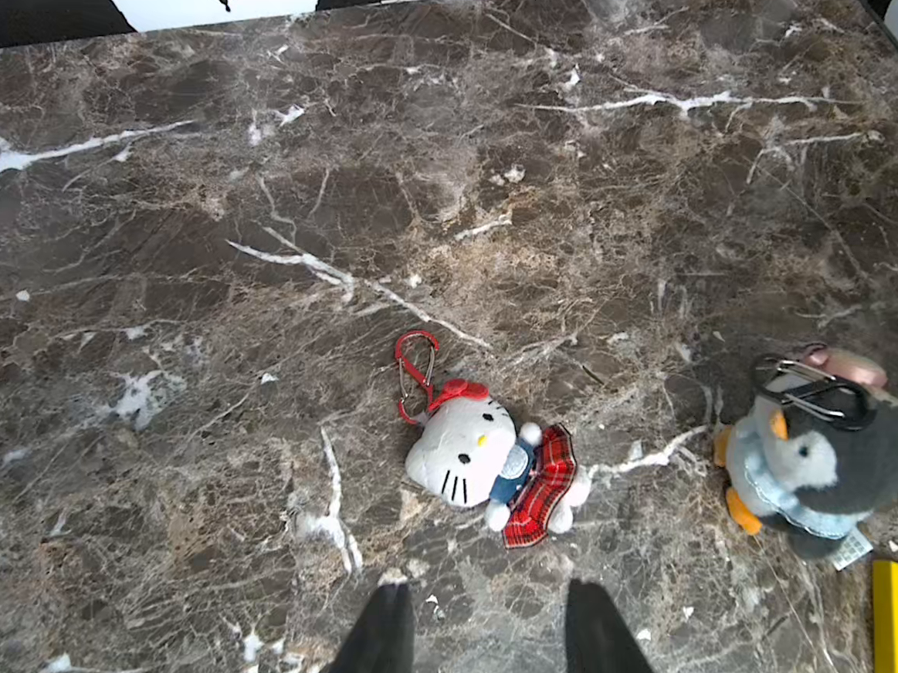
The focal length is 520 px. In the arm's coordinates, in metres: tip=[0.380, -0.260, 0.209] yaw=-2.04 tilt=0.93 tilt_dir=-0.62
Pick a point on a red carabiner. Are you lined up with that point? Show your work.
Red carabiner: pixel (407, 368)
Where the gripper would land if lowered vertically: (416, 588)
Offset right in the image: about -0.012 m
Offset up in the image: about 0.110 m
Image right, in the arm's axes = (cos(yaw), sin(yaw)) = (cos(-2.04), sin(-2.04)) = (-0.452, -0.892)
Image up, in the arm's axes = (-sin(yaw), cos(yaw)) = (0.892, -0.452)
Move = offset right * image right + offset up * image up = -0.012 * (-0.452, -0.892) + 0.110 * (0.892, -0.452) = (0.104, -0.039) m
New position = tip + move = (0.380, -0.260) + (0.104, -0.039) = (0.484, -0.299) m
Length of the move = sqrt(0.104^2 + (-0.039)^2) = 0.111 m
Lined up (within 0.02 m)? 0.111 >= 0.02, so no
